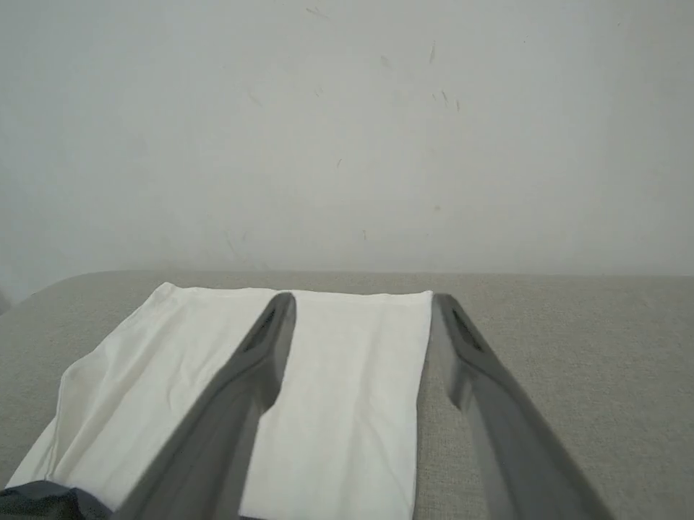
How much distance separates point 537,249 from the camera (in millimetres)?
567

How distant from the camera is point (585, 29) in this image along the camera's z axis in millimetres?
396

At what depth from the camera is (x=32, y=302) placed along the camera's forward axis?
550 millimetres

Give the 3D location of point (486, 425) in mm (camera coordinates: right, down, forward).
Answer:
(27, 32, 68)

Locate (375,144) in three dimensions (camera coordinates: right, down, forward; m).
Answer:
(0.042, -0.173, 0.531)

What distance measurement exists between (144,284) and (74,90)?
0.353 m

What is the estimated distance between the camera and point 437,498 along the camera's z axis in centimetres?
22.7

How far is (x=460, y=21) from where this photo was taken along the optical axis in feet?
1.386

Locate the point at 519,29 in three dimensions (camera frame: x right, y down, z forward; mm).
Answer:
(207, -278, 412)

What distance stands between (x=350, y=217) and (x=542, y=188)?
301 mm

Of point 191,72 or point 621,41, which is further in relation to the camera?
point 191,72

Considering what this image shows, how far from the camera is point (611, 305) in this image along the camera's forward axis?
37.3cm

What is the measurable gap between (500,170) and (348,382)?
38.3 centimetres

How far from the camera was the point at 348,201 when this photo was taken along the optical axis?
23.40 inches

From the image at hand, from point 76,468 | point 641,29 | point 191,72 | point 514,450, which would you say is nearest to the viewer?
point 514,450

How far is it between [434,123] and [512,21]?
0.147 meters

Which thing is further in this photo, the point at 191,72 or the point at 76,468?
the point at 191,72

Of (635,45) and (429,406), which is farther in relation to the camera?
(635,45)

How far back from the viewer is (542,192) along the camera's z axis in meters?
0.516

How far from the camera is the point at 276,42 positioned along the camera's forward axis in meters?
0.486

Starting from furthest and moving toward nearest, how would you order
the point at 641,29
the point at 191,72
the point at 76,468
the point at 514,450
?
the point at 191,72 > the point at 641,29 > the point at 76,468 > the point at 514,450

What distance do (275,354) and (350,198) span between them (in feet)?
1.696

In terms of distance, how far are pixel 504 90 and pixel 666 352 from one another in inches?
13.84
